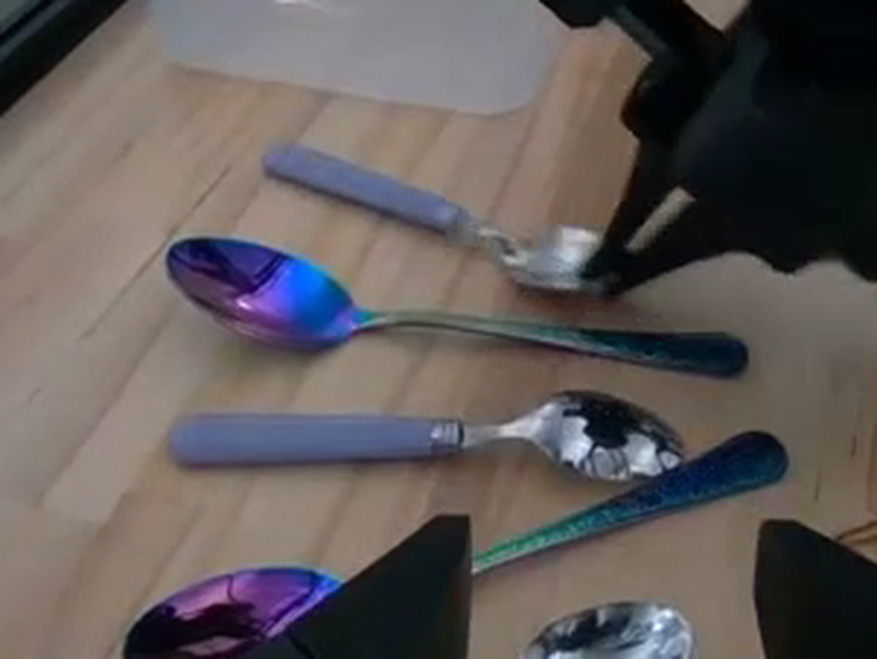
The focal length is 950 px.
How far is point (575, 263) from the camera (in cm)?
35.8
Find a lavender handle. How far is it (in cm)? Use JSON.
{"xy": [211, 438], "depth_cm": 30.2}
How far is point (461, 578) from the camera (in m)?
0.09
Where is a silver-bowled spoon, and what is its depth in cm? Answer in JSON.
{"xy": [607, 441], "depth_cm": 30.7}
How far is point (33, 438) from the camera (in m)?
0.30
